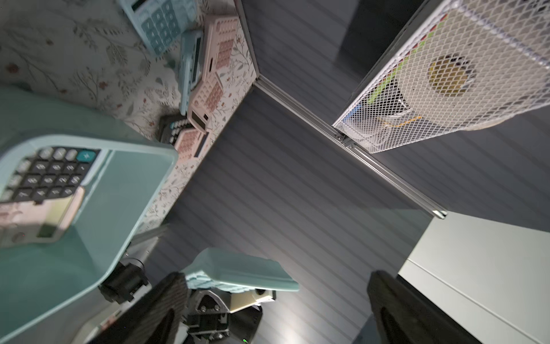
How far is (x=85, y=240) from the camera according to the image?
1.206ft

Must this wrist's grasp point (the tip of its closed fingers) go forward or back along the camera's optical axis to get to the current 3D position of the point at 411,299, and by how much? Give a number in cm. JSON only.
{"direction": "back", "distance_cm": 2.2}

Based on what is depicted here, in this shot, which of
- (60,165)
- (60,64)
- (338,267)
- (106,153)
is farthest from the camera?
(338,267)

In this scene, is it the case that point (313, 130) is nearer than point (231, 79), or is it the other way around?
point (231, 79)

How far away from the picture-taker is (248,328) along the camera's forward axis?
0.366 metres

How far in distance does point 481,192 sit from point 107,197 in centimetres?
87.7

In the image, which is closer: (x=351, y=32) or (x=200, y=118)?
(x=351, y=32)

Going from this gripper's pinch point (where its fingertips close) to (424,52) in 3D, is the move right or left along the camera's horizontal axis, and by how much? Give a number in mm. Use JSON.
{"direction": "right", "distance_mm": 144}

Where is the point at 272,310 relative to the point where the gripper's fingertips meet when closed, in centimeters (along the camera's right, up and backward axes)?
(-0.9, -50.5, -72.9)

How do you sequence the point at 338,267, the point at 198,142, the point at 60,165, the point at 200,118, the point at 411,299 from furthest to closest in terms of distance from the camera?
the point at 338,267, the point at 198,142, the point at 200,118, the point at 60,165, the point at 411,299

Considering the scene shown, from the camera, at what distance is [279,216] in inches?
33.04

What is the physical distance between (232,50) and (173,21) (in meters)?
0.231

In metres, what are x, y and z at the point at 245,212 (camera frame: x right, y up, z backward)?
(-0.129, -0.167, -0.848)

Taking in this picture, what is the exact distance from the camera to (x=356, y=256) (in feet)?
2.669

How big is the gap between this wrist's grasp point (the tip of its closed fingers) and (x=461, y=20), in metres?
0.218

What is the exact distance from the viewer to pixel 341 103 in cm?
60.3

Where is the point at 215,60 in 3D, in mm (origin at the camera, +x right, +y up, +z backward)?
(-143, 253, -471)

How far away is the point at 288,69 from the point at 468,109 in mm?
540

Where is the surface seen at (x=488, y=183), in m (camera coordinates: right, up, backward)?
(0.518, -0.027, -0.467)

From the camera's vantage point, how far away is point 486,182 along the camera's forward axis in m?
0.466

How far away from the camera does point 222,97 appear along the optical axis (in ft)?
2.095

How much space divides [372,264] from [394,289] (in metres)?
0.874

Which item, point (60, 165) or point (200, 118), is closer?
point (60, 165)

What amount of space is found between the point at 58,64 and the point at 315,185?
76.7cm

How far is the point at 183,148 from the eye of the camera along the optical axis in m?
0.555

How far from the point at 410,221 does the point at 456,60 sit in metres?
0.805

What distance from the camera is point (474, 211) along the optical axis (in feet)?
2.032
